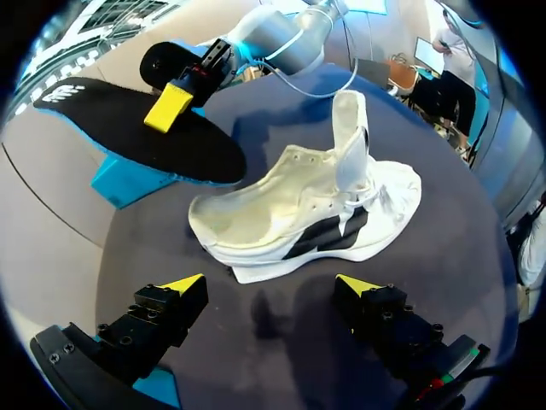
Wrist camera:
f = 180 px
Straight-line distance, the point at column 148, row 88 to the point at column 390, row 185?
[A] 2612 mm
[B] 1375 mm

A

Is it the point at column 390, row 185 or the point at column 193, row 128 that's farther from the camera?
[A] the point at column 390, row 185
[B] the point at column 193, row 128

A

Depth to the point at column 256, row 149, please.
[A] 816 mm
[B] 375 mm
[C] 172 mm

B

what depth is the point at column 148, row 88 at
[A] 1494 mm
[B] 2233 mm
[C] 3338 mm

A

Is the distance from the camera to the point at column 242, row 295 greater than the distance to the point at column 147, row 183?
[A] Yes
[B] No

B

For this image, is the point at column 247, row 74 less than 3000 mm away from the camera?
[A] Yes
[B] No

A

